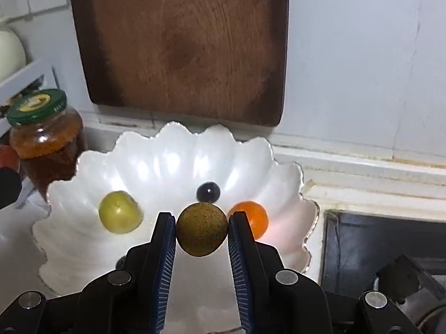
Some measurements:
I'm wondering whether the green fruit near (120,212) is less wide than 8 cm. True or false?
True
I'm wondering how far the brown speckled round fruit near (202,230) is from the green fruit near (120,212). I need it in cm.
21.5
